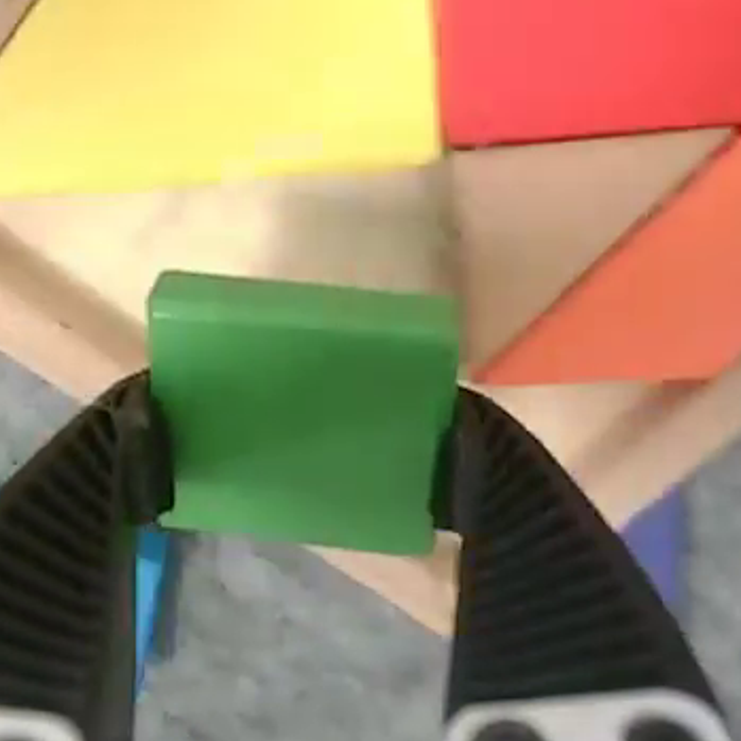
[request] Quick check: the green square at pixel <306, 398> wider than 0.6 inches?
(A) Yes
(B) No
[reply] (A) Yes
[request] distance the yellow triangle at pixel <230, 28> and the square wooden tray at pixel <47, 281>
(A) 1.1 inches
(B) 1.8 inches
[reply] (B) 1.8 inches
